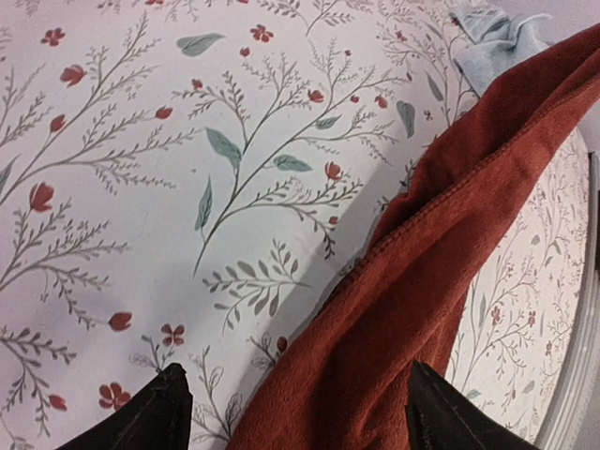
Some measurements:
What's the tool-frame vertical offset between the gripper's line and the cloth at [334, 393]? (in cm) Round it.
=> Down 6 cm
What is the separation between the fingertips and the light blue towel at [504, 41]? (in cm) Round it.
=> About 44 cm
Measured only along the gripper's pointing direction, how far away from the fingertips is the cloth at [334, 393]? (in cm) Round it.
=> About 4 cm
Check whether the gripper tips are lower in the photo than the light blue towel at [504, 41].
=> Yes
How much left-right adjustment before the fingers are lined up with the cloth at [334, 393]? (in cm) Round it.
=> Right 2 cm
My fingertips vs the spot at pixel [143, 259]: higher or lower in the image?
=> Lower
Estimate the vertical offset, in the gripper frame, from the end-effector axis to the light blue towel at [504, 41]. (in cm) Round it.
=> Up 16 cm
